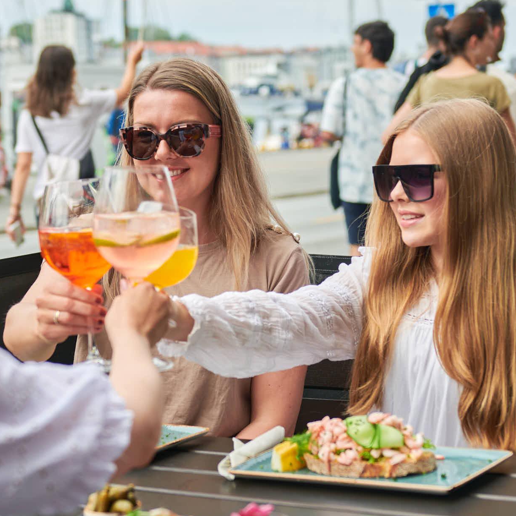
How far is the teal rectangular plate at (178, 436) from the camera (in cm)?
245.9
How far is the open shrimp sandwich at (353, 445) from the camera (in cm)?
209.4
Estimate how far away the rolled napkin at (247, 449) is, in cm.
218.8
